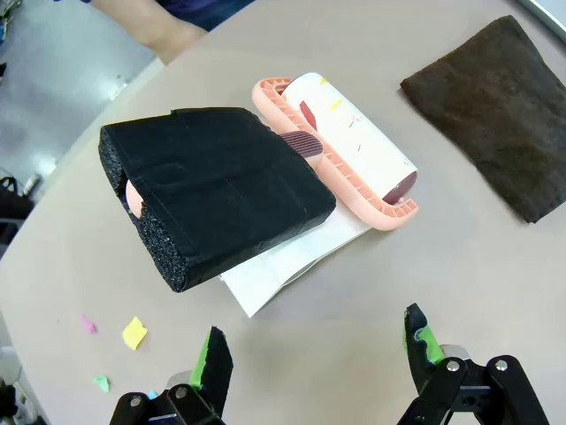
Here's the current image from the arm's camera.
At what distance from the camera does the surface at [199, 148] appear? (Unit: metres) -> I'd say 0.131 m.
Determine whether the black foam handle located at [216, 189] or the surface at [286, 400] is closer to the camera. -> The black foam handle located at [216, 189] is the nearer one.
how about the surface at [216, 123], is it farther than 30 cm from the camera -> Nope.
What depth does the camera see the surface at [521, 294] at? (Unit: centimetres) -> About 20.4 cm from the camera.
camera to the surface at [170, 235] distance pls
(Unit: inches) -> About 3.9 in.
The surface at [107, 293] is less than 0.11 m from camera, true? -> Nope.
